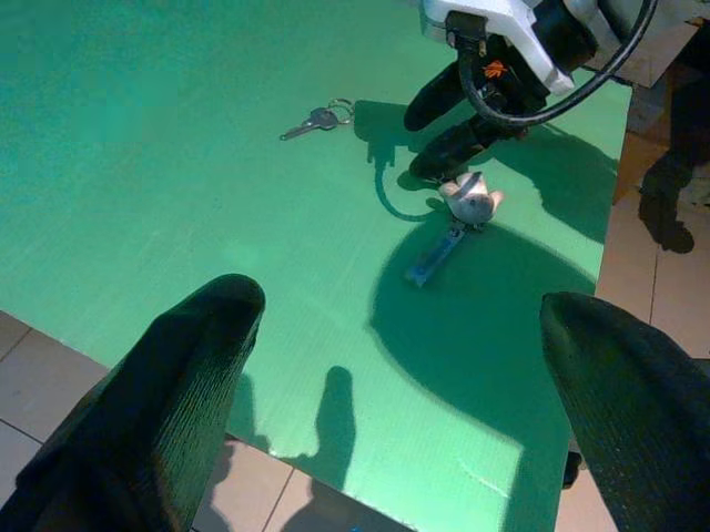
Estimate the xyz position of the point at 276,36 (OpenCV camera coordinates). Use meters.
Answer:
(-0.075, -0.214, 0.414)

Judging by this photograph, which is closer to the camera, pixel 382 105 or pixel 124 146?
pixel 124 146

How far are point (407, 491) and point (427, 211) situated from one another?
18.7 centimetres

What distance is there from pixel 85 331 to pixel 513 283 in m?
0.27

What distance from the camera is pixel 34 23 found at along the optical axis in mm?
383

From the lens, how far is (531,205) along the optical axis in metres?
0.35

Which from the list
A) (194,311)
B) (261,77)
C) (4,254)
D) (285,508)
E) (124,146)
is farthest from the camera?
(285,508)

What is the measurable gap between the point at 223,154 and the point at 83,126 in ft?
0.34

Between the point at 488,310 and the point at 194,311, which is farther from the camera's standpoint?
the point at 488,310

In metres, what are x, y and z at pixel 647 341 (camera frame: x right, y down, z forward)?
(0.048, 0.012, 0.075)

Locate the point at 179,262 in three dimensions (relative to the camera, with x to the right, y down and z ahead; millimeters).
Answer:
(-111, -3, 279)

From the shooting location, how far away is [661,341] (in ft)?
0.24

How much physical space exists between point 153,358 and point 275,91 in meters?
0.35

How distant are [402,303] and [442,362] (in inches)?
1.76

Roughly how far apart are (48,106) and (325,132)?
0.675ft

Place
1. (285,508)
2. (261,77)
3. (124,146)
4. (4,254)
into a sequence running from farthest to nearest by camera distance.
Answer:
(285,508)
(261,77)
(124,146)
(4,254)

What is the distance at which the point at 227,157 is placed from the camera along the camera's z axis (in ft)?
1.08

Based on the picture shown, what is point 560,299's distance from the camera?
0.10m

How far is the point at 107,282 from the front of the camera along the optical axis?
266 millimetres

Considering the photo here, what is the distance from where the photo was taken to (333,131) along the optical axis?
35.7 cm

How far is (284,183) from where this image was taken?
1.060 ft

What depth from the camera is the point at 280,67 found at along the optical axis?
39.1cm

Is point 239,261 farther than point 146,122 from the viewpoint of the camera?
No
